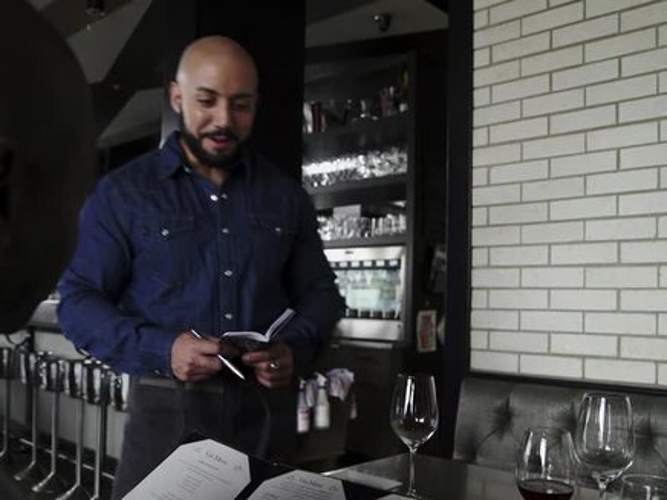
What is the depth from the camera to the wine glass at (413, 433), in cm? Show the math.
Edge pixels: (414, 373), (414, 496)
Physical span across the view ≈ 26.9 cm
Span in pixels = 496 − 373 = 123 px
Focal length ≈ 710 px
Distance from the camera = focal length × physical span ÷ span in pixels = 710 × 26.9 ÷ 123 = 155.3 cm
